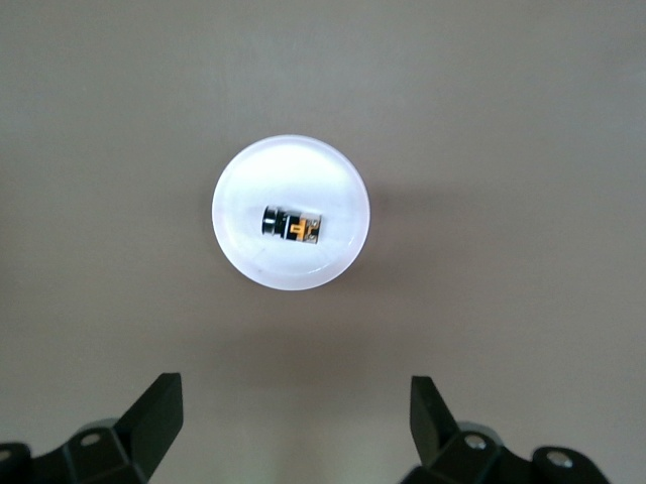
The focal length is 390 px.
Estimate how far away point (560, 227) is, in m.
0.485
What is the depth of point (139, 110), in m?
0.449
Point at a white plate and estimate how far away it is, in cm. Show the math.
Location: (290, 171)
Opposite edges: (212, 212), (368, 212)
Apparent size = 368 - 212 = 156 px
Physical size ≈ 18.6 cm
Distance from the camera = focal length * physical size / apparent size = 390 * 18.6 / 156 = 46.5 cm
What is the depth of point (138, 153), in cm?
46.1
